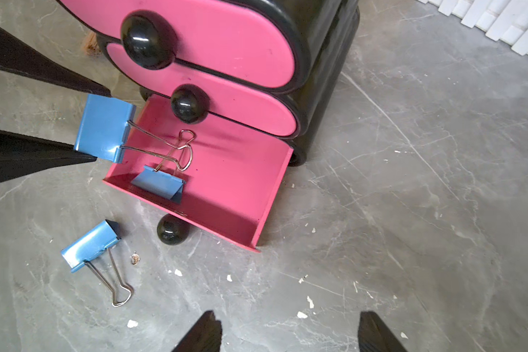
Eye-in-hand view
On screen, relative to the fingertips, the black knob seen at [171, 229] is higher.
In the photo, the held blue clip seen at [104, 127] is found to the left of the gripper.
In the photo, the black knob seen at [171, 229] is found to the left of the gripper.
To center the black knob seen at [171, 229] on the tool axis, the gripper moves 0.11 m to the left and 0.05 m down.
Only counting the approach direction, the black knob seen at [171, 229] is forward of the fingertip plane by 0.13 m.
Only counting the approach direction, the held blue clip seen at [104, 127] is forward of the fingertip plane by 0.14 m.
